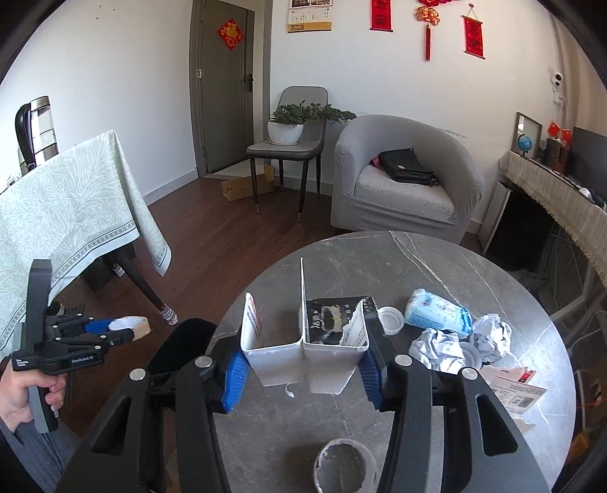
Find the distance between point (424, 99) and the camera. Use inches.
42.2 inches
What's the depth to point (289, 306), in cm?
24.3 centimetres
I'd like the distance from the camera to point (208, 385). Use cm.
6.7 centimetres
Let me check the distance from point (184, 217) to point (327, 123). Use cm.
117.3 centimetres
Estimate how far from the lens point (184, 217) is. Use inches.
58.1 inches
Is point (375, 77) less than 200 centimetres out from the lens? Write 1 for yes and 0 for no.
1
